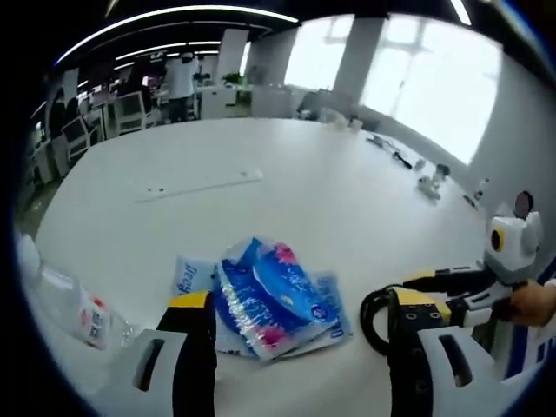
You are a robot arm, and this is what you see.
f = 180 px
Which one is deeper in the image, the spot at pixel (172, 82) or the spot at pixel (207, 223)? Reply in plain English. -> Of the spot at pixel (207, 223) and the spot at pixel (172, 82), the more distant from the viewpoint is the spot at pixel (172, 82).
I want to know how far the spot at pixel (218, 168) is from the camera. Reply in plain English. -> As far as I can tell, the spot at pixel (218, 168) is 0.421 m from the camera.
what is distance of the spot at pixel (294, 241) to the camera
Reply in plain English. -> Measured from the camera, the spot at pixel (294, 241) is 0.301 m away.
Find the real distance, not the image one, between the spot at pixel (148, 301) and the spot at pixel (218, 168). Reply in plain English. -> distance from the spot at pixel (148, 301) to the spot at pixel (218, 168) is roughly 0.344 m
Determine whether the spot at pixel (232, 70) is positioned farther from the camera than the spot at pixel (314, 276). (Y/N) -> Y
